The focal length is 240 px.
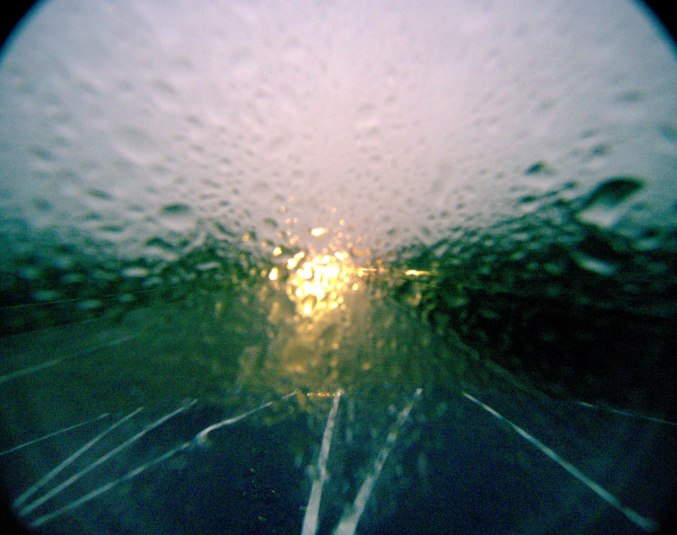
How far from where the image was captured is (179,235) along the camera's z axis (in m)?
23.8

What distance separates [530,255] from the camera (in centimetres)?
3031

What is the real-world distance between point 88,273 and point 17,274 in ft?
31.4

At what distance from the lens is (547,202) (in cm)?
2570

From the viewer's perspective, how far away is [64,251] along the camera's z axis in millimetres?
42824

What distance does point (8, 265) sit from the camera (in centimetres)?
3739

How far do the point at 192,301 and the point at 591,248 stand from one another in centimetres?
3659

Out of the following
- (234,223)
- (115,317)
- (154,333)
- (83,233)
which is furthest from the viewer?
(83,233)

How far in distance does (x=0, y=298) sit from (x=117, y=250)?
25683 mm

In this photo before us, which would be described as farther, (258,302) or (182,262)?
(182,262)

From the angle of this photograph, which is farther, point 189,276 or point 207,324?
point 189,276

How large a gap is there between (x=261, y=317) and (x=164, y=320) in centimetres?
363

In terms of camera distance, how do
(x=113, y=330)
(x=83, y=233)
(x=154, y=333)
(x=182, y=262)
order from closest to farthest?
(x=154, y=333), (x=113, y=330), (x=182, y=262), (x=83, y=233)

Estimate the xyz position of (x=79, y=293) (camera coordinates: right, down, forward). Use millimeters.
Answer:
(-47712, 4267, 43530)

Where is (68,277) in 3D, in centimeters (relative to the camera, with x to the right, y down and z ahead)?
(-4752, 132, 4167)

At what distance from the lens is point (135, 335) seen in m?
6.65

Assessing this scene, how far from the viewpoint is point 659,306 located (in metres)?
2.57

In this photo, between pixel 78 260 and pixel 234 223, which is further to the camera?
pixel 78 260

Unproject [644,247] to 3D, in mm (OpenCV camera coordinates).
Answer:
(20641, -1540, 16125)

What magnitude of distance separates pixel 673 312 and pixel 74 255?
2684 inches

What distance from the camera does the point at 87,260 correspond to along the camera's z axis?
46.7 metres

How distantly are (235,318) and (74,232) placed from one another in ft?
218

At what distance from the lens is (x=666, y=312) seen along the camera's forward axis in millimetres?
2522
